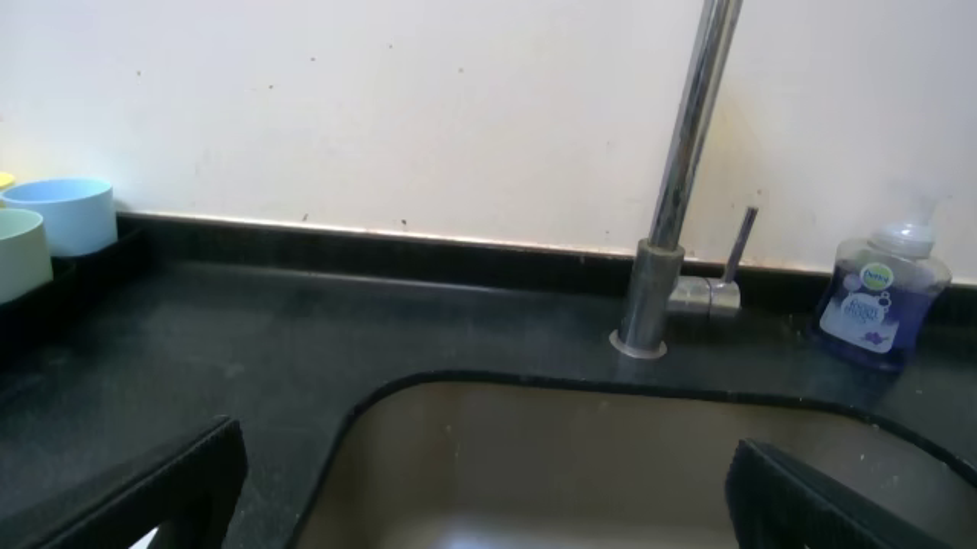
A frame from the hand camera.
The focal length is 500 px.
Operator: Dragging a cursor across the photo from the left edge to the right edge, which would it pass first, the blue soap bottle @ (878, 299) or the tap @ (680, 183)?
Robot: the tap
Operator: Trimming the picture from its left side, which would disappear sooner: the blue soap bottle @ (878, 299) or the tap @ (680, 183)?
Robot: the tap
